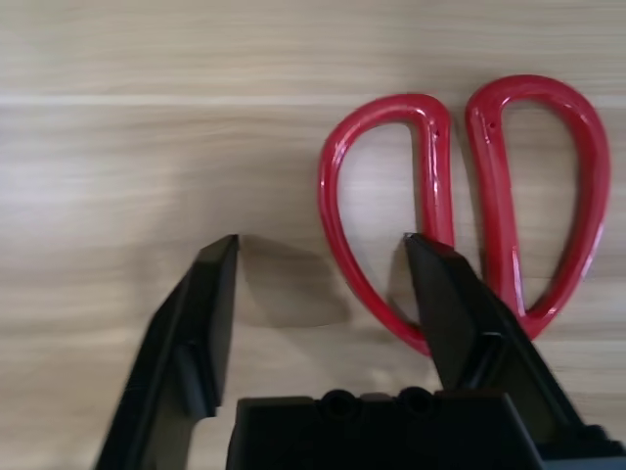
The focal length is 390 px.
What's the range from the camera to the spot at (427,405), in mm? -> 67 millimeters.
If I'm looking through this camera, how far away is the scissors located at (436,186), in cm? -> 13.6 centimeters.
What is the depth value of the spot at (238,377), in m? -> 0.151 meters.
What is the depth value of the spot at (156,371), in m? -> 0.073 meters.
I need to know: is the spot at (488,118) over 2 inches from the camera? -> Yes.
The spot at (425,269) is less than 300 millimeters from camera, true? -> Yes.
